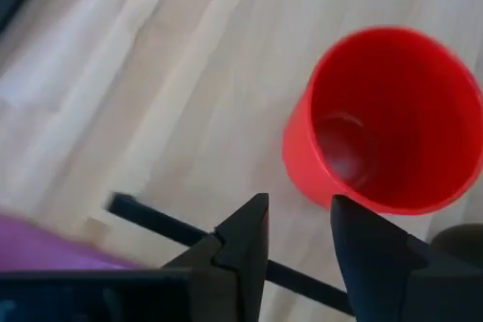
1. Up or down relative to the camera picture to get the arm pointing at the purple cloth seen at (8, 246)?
down
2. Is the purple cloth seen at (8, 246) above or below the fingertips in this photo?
below
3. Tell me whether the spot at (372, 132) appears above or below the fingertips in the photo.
above
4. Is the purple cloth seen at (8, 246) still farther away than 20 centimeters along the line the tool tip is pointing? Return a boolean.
false
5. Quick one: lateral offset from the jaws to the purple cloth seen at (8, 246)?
left: 27.4 centimeters
